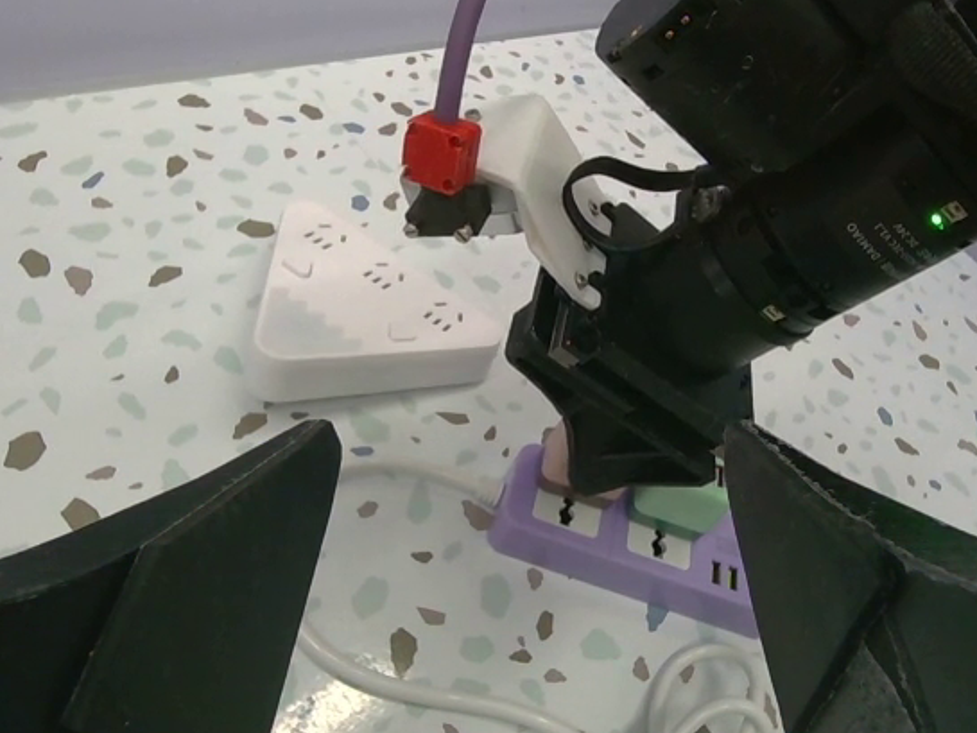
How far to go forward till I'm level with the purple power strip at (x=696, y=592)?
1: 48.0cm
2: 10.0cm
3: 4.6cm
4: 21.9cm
3
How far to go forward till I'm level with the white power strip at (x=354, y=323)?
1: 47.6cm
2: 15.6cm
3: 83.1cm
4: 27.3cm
2
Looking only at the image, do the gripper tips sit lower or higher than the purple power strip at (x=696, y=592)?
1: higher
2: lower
1
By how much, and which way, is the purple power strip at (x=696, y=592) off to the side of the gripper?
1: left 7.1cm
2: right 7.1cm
2
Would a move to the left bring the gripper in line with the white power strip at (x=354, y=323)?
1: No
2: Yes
2
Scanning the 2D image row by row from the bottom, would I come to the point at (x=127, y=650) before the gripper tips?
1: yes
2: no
1
